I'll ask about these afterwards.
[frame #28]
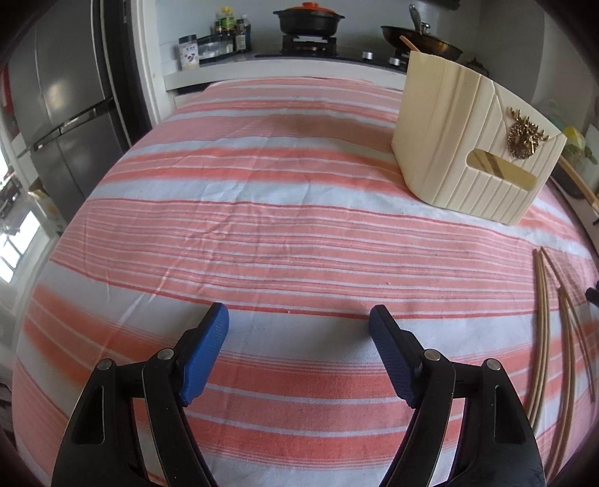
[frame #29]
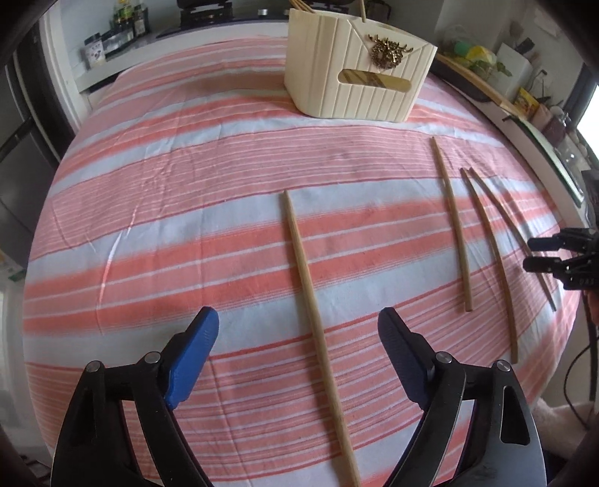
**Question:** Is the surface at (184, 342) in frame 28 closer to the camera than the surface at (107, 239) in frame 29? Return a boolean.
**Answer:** true

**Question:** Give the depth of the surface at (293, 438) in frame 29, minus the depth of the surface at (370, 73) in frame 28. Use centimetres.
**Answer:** -33.7 cm

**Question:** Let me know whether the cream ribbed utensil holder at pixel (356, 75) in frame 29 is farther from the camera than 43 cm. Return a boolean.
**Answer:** false

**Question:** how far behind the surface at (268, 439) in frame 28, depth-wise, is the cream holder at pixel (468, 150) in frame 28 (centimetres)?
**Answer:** 5.1 cm

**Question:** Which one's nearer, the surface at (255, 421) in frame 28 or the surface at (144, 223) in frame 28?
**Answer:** the surface at (255, 421) in frame 28

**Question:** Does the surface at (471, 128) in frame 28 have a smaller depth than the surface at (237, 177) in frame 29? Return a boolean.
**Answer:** true

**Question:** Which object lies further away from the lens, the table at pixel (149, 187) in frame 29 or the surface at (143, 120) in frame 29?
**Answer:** the surface at (143, 120) in frame 29

